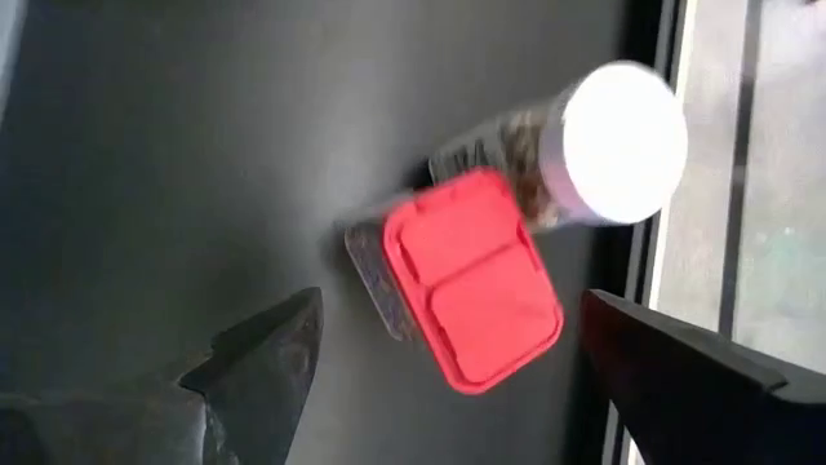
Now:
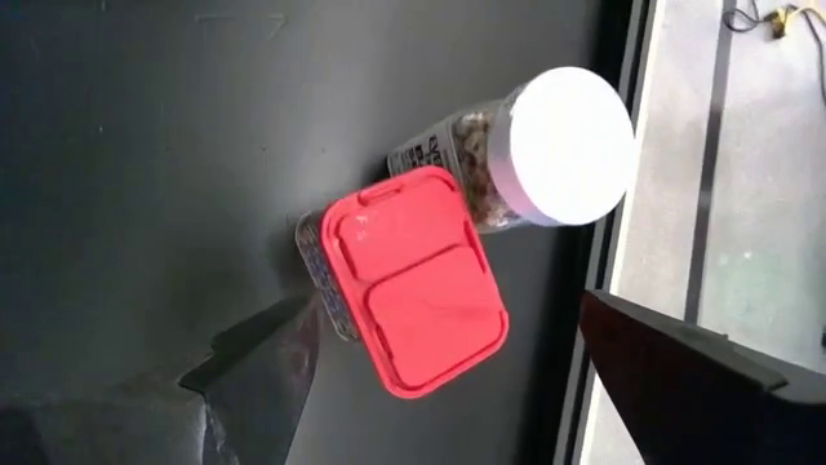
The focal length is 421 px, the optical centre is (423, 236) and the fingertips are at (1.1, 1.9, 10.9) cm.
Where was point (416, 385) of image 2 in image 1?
[478, 381]
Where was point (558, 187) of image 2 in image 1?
[610, 187]
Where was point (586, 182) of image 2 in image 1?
[638, 180]
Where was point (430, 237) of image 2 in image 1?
[485, 239]
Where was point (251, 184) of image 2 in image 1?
[295, 188]
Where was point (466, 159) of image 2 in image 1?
[515, 162]
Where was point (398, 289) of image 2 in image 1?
[458, 291]
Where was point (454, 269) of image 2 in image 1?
[509, 269]
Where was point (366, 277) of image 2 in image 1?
[428, 280]
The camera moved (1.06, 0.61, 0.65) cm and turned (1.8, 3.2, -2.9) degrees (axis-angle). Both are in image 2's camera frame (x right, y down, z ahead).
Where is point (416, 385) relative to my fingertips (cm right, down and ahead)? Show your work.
In image 1: (478, 381)
Lens distortion: small
With the camera's turn undone = (478, 381) rotated by (-1.8, -3.2, 2.9) degrees = (447, 397)
Disparity in x = 447 - 416 = 31 px
Pixels from centre = 447 - 423 = 24 px
Depth = (focal length * move right - pixels from centre * move ahead) / disparity = (421 * 1.06 - 24 * 0.65) / 31 = (446.26 - 15.6) / 31 = 430.66 / 31 = 13.9 cm
Right of the camera = (x - centre x) * depth / focal length = (416 - 423) * 13.9 / 421 = -0.2 cm
Down from the camera = (y - centre y) * depth / focal length = (385 - 236) * 13.9 / 421 = 4.9 cm
From the fingertips = (right, down, depth) - fingertips = (-0.2, 4.9, 13.9) - (1.1, 1.9, 10.9) = (-1.3, 3.0, 3.0) cm
Would closing now pinch that exact spot? no
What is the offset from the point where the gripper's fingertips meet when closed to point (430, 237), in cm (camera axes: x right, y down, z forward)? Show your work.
In image 1: (485, 239)
Lens distortion: small
With the camera's turn undone = (485, 239) rotated by (-1.8, -3.2, 2.9) degrees = (461, 255)
Disparity in x = 461 - 430 = 31 px
Pixels from centre = 461 - 423 = 38 px
Depth = (focal length * move right - pixels from centre * move ahead) / disparity = (421 * 1.06 - 38 * 0.65) / 31 = (446.26 - 24.7) / 31 = 421.56 / 31 = 13.6 cm
Right of the camera = (x - centre x) * depth / focal length = (430 - 423) * 13.6 / 421 = 0.2 cm
Down from the camera = (y - centre y) * depth / focal length = (237 - 236) * 13.6 / 421 = 0.0 cm
From the fingertips = (right, down, depth) - fingertips = (0.2, 0.0, 13.6) - (1.1, 1.9, 10.9) = (-0.9, -1.9, 2.7) cm
Would closing now pinch that exact spot? no
